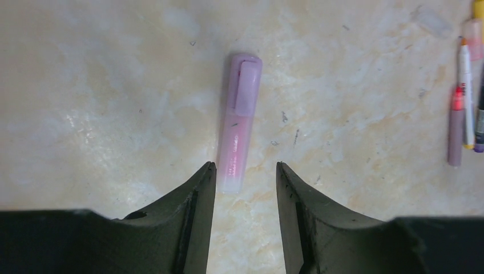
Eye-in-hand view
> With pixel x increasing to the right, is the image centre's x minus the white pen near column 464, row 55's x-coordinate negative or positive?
negative
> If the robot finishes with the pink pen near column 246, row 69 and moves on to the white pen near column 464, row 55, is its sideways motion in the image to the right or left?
right
